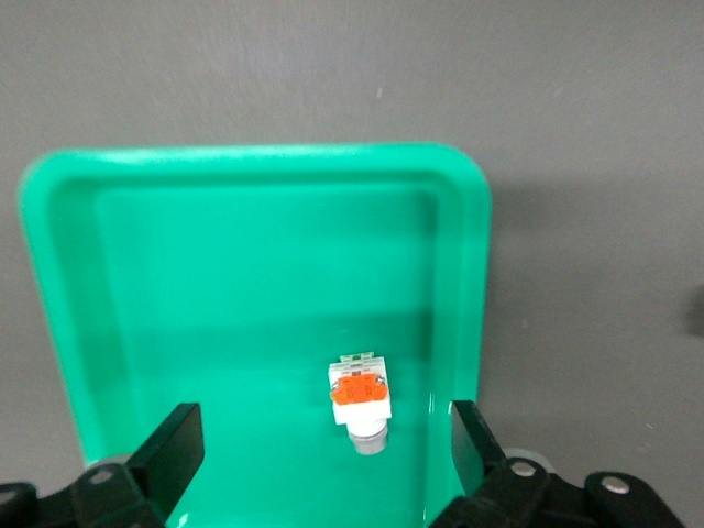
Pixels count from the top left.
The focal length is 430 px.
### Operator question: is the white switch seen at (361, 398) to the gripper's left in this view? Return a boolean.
false

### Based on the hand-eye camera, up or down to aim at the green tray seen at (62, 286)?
up

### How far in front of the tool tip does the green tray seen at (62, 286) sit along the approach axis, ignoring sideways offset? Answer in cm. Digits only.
9.1

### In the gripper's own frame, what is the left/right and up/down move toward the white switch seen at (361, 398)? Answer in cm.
1.4 right, then 2.9 down

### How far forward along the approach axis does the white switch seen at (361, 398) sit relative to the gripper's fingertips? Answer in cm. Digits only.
10.4

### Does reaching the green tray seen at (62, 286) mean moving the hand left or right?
left

